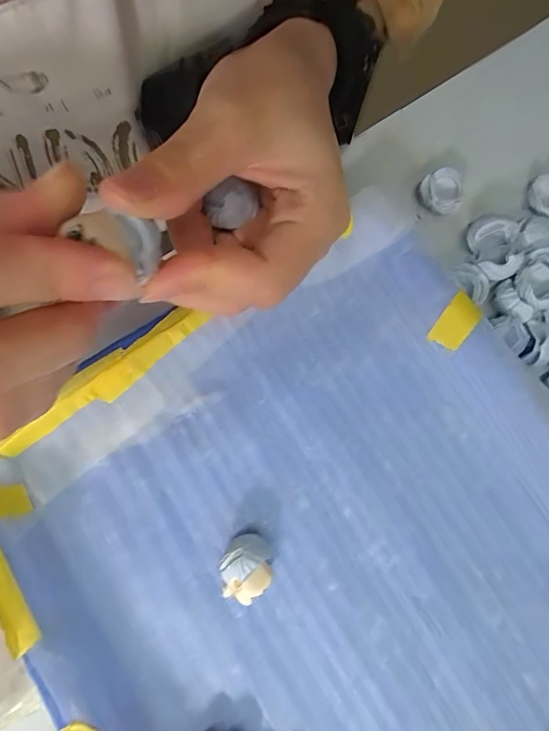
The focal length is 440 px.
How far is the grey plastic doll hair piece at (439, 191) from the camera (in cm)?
24.3
